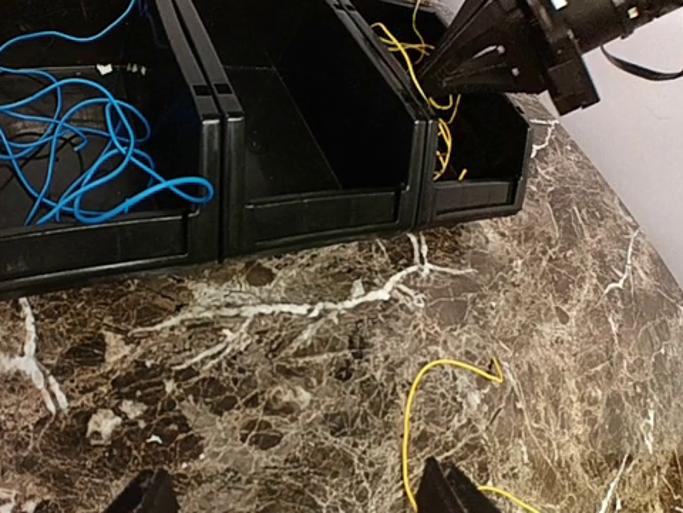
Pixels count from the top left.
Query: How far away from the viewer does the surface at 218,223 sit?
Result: Close to 20.7 cm.
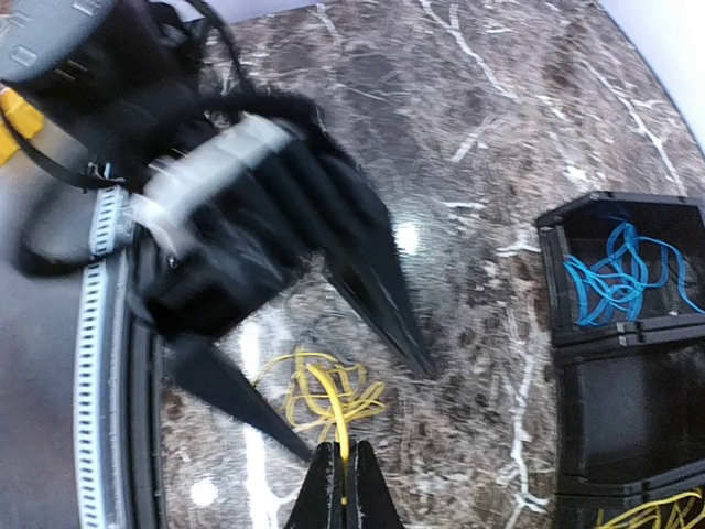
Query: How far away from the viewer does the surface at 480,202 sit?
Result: Close to 35.9 cm.
